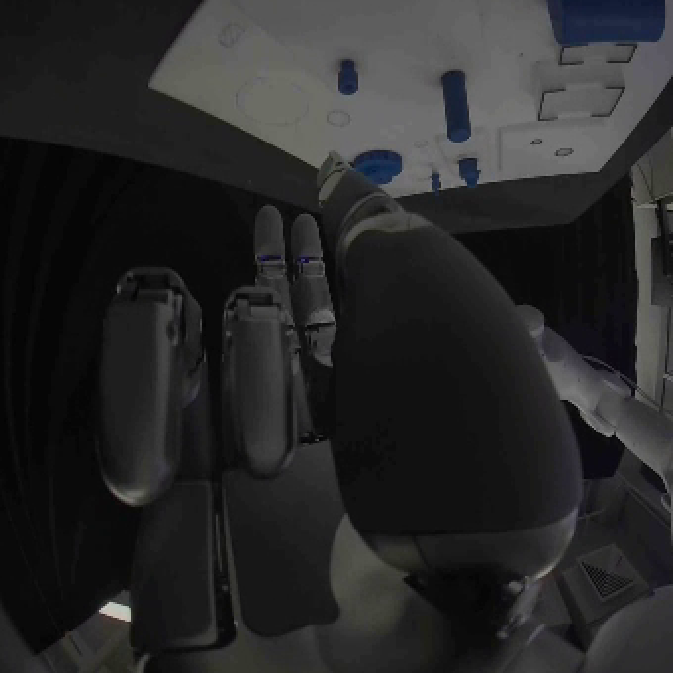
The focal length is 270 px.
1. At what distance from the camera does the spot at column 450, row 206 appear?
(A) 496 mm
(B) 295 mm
A
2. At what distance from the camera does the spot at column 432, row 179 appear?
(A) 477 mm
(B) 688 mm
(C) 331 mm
C
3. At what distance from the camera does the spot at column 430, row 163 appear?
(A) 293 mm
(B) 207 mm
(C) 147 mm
A
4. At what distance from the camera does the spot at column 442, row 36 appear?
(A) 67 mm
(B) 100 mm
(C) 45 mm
B
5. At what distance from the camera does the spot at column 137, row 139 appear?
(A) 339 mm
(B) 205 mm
B
